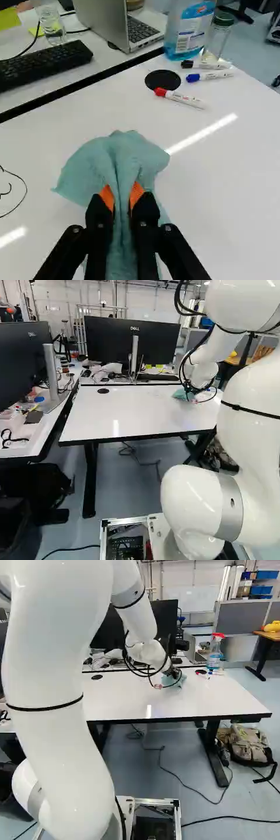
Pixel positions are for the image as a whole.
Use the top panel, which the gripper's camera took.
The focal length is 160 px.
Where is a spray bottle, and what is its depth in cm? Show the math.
Pixel: (189, 27)
Opposite edges: (166, 22), (208, 30)
Size in pixels = √((208 − 166)² + (30 − 22)²) = 43 px
True size ≈ 10.9 cm
Depth = focal length × true size / size in pixels = 160 × 10.9 / 43 = 40.6 cm
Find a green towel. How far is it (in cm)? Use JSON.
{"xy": [116, 154], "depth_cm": 18.2}
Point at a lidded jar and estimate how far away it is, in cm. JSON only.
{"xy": [218, 35], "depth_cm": 37.3}
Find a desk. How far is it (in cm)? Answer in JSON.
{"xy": [257, 195], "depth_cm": 25.6}
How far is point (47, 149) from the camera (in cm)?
32.9
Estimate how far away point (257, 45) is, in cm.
179.3
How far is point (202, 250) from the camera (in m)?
0.23
